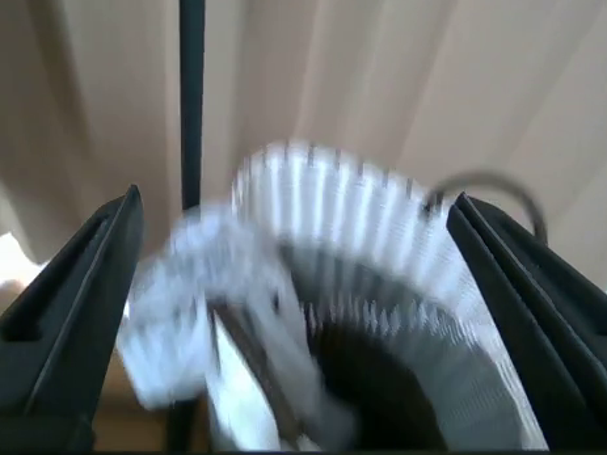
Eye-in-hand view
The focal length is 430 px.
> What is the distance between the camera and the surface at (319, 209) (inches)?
The distance from the camera to the surface at (319, 209) is 24.2 inches.
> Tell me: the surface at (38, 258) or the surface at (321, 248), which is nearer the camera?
Of the surface at (38, 258) and the surface at (321, 248), the lower depth value goes to the surface at (321, 248).
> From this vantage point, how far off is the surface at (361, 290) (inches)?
The surface at (361, 290) appears at a camera distance of 26.2 inches.
